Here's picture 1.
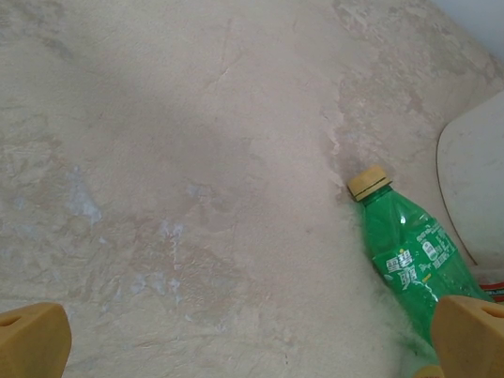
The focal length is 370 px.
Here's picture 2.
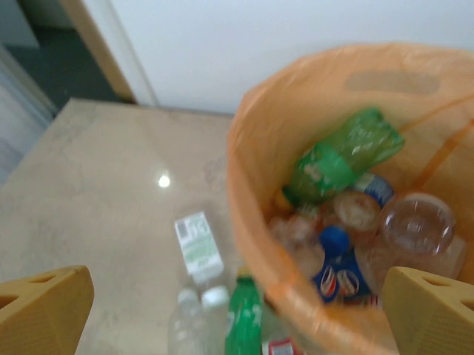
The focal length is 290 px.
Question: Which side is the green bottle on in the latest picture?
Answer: right

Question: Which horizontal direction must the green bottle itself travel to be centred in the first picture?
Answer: left

